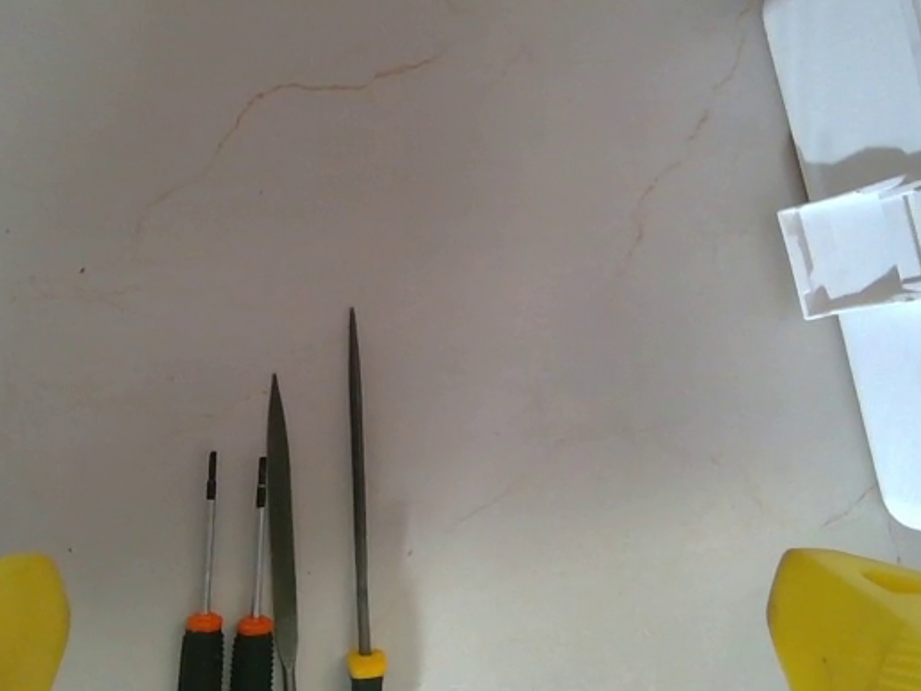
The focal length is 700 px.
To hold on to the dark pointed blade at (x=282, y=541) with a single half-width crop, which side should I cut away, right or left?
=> Right.
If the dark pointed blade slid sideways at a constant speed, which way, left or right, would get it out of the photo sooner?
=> Left.
